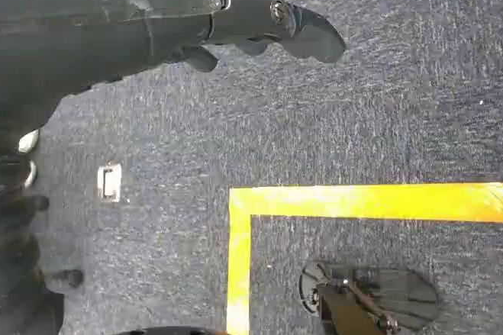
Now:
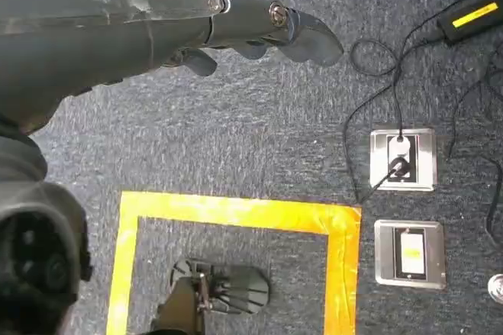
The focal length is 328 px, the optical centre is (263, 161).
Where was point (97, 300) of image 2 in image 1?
[213, 310]
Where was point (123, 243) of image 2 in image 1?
[236, 246]
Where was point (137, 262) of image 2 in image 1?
[254, 267]
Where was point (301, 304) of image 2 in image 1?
[488, 320]
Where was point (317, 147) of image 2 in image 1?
[486, 109]
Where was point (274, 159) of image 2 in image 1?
[422, 131]
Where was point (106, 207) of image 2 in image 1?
[213, 207]
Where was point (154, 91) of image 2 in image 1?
[256, 74]
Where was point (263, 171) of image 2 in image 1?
[408, 148]
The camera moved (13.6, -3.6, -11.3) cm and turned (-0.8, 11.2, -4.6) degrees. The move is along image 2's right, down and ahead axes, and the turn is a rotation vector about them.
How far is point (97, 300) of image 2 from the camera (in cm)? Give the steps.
Same point in image 1: (213, 310)
Lens distortion: small
Without the rotation = (213, 310) rotated by (0.8, -11.2, 4.6) degrees = (133, 305)
Parallax in x = 133 - 97 = 36 px
Pixels from centre = 133 - 263 = -130 px
Depth = (focal length * move right - pixels from centre * move ahead) / parallax = (328 * 13.6 - (-130) * (-11.3)) / 36 = (4460.8 - 1469) / 36 = 2991.8 / 36 = 83.1 cm
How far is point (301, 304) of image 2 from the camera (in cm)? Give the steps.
Same point in image 1: (488, 320)
Lens distortion: small
Without the rotation = (488, 320) rotated by (0.8, -11.2, 4.6) degrees = (392, 312)
Parallax in x = 392 - 301 = 91 px
Pixels from centre = 392 - 263 = 129 px
Depth = (focal length * move right - pixels from centre * move ahead) / parallax = (328 * 13.6 - 129 * (-11.3)) / 91 = (4460.8 - (-1457.7)) / 91 = 5918.5 / 91 = 65.0 cm
